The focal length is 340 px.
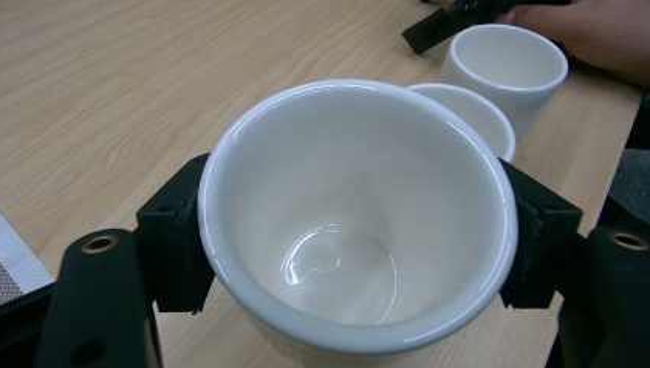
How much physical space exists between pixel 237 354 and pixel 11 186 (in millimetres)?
194

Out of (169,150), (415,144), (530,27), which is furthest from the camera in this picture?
(530,27)

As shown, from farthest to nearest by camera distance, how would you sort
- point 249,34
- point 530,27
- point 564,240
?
point 249,34, point 530,27, point 564,240

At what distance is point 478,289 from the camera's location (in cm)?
6.9

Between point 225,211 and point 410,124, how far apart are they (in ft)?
0.186

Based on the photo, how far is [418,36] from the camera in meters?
0.283

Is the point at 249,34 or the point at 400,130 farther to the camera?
the point at 249,34

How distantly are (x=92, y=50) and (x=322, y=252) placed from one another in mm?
323

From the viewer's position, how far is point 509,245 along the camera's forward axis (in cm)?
7.5

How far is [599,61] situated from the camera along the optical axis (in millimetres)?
263

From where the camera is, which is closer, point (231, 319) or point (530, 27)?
point (231, 319)

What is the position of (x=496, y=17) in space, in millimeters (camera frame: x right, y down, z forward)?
(132, -129, 259)

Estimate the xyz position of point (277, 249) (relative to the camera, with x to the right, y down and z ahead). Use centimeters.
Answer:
(-1.7, 2.3, 11.8)

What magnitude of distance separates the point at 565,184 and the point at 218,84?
26.7 centimetres

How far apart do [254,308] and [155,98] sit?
0.841 ft

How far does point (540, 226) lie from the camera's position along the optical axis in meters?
0.075

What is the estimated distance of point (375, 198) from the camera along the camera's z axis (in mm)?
118

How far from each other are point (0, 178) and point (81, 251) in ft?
0.755

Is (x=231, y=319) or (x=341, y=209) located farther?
(x=231, y=319)

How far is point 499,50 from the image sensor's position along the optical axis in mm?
204

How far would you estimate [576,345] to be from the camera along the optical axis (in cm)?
6.9

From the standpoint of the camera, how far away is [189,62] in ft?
0.973

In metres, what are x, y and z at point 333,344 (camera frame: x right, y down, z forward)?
(0.002, 0.029, 0.060)
